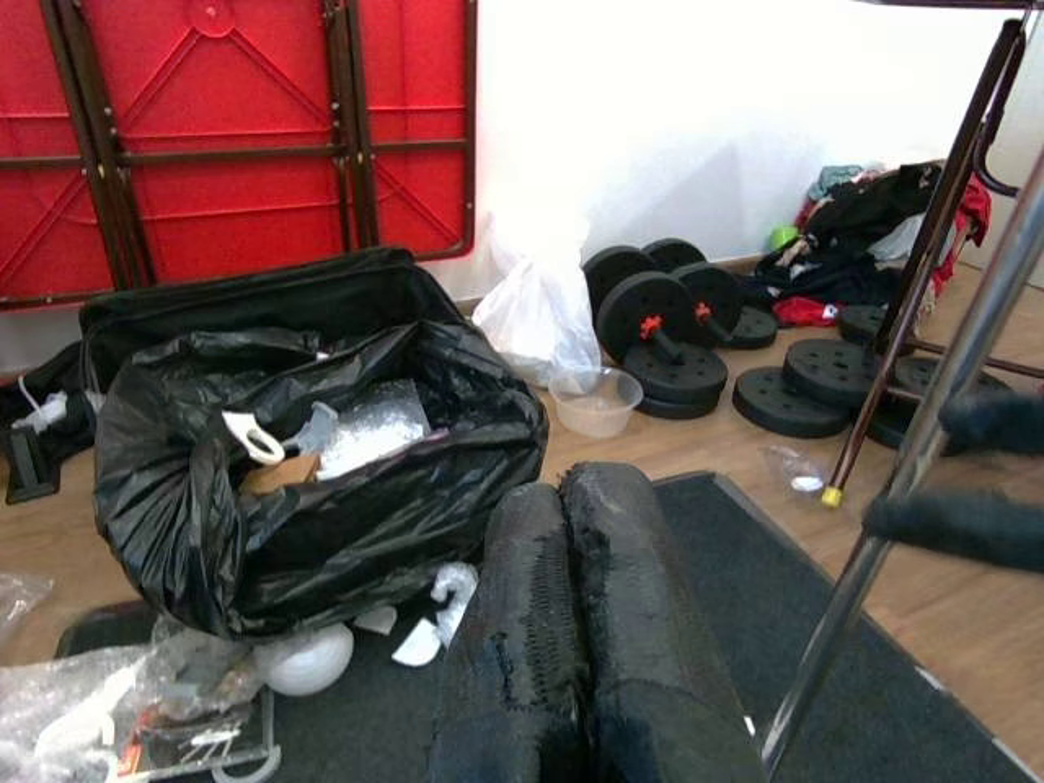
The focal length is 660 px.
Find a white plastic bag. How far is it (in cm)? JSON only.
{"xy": [534, 317], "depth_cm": 126.7}
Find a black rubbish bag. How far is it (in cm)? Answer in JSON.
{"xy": [245, 566], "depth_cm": 66.5}
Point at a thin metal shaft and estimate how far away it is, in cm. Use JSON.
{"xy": [1020, 248], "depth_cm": 30.3}
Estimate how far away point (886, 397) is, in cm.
114.3
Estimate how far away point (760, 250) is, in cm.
181.9
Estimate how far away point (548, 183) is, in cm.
143.1
